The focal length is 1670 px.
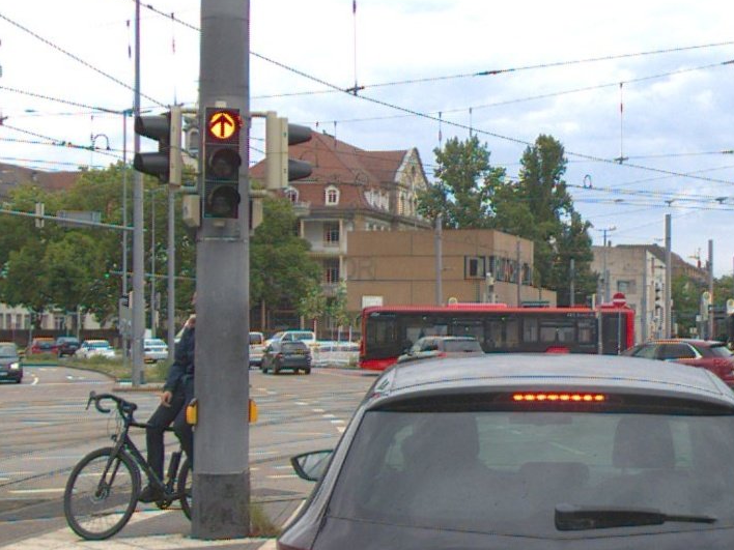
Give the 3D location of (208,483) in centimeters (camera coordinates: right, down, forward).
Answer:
(-120, 152, 1299)

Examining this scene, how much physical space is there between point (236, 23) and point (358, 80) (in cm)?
1530

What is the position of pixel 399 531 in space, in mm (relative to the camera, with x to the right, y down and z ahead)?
(85, 623, 4263)

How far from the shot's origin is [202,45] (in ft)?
43.2

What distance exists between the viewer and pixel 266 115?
13251 mm

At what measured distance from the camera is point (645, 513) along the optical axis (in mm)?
4232

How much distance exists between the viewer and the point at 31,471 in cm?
2149

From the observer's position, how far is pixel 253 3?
13301 mm

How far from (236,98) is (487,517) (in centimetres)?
910

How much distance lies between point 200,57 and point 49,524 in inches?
165

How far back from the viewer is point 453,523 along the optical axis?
421 cm

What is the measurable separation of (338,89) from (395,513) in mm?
23621

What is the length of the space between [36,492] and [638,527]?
48.8 ft

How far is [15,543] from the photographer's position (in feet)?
43.8

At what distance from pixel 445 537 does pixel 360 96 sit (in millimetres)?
24524

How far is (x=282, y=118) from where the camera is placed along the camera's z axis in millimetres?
13321

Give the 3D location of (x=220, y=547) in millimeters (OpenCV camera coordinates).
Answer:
(-1098, 1961, 12780)

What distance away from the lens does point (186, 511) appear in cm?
1373
